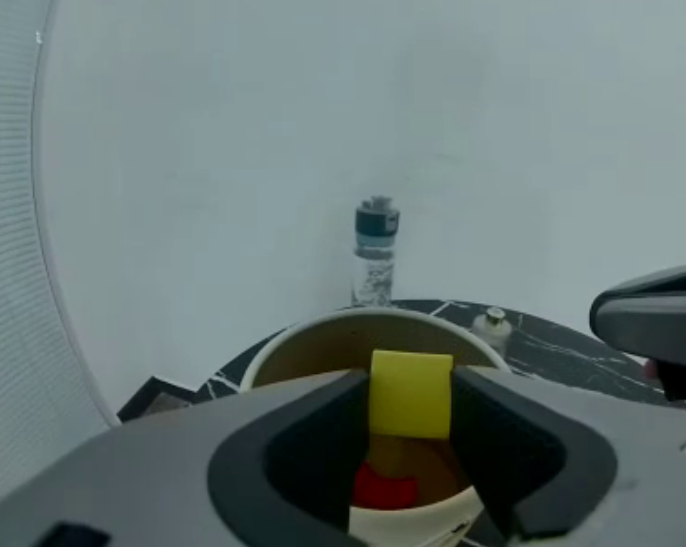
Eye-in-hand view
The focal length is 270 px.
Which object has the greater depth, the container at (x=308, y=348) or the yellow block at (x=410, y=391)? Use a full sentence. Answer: In terms of distance to the camera, between the container at (x=308, y=348) and the yellow block at (x=410, y=391) the larger belongs to the container.
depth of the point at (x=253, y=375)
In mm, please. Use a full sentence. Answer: The point at (x=253, y=375) is at a depth of 181 millimeters.
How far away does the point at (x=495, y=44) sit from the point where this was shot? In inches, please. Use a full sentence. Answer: The distance between the lens and the point at (x=495, y=44) is 18.0 inches.
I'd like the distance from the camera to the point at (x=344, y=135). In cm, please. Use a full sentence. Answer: Measured from the camera, the point at (x=344, y=135) is 63.3 centimeters away.
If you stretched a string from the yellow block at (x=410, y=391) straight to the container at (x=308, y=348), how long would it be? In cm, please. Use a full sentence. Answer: The straight-line distance between the yellow block at (x=410, y=391) and the container at (x=308, y=348) is 14.2 centimeters.
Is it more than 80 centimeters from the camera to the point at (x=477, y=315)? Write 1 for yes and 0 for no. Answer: 0
